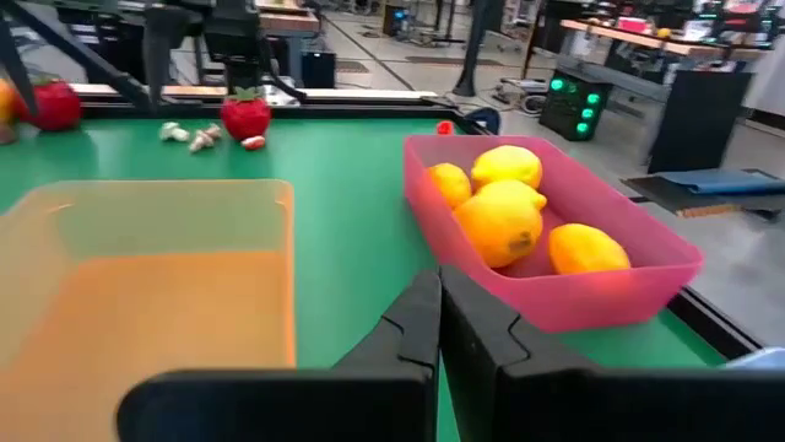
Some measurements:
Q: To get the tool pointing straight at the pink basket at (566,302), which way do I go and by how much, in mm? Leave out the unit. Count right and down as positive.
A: (117, 103)
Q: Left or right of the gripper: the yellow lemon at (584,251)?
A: right
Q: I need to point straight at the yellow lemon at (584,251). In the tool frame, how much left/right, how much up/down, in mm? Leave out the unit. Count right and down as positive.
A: (147, 82)
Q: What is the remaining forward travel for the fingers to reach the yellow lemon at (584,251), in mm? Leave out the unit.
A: 198
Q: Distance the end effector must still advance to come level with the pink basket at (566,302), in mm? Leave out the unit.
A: 154
